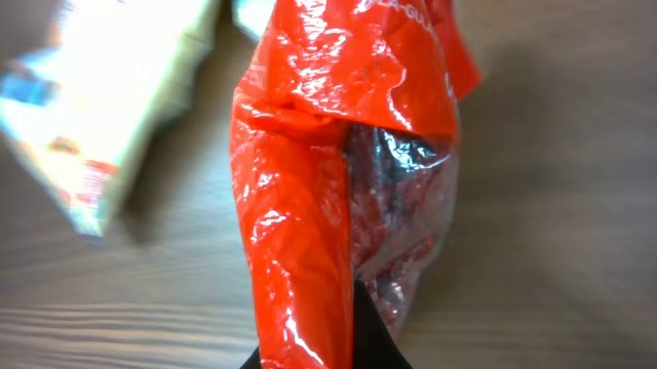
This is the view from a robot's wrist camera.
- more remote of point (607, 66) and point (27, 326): point (27, 326)
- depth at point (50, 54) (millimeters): 211
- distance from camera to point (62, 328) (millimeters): 223
